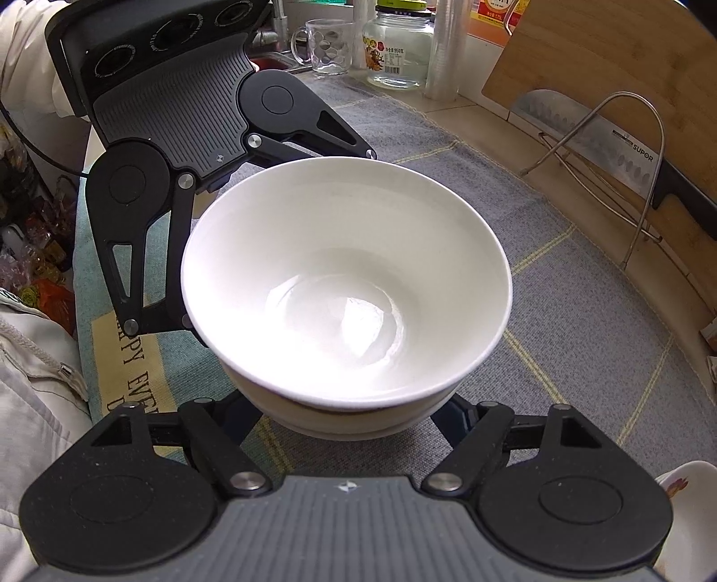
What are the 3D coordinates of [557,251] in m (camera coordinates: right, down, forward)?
(0.181, -0.048, 0.243)

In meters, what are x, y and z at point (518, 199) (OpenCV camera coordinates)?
(0.164, -0.103, 0.277)

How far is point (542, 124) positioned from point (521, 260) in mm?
165

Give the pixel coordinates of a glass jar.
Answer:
(399, 49)

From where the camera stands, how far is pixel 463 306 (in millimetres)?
113

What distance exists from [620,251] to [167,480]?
0.378m

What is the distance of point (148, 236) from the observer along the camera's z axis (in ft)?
0.806

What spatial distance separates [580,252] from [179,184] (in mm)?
306

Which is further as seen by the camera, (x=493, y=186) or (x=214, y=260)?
(x=493, y=186)

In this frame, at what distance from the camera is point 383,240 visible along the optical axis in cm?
13.8

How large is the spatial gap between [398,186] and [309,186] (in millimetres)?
36

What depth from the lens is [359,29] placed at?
1.291ft

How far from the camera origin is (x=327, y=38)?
0.387 meters

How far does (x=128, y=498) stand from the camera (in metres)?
0.043

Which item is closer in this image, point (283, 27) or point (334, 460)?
point (334, 460)

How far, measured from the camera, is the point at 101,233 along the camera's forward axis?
111 millimetres

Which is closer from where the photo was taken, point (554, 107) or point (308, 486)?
point (308, 486)

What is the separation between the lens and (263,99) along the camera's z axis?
0.139 metres
